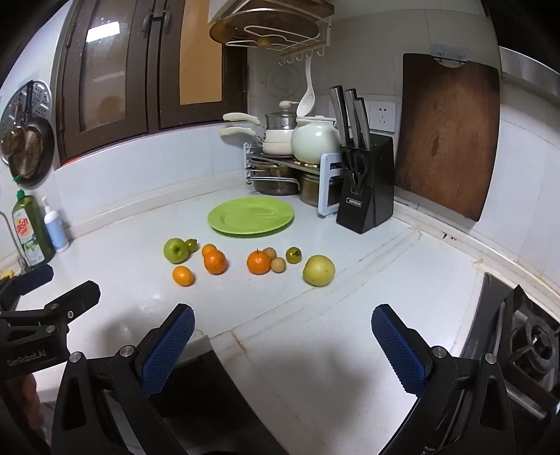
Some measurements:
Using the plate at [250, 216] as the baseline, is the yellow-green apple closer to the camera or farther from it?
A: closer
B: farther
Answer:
A
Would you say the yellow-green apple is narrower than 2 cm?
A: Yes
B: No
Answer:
B
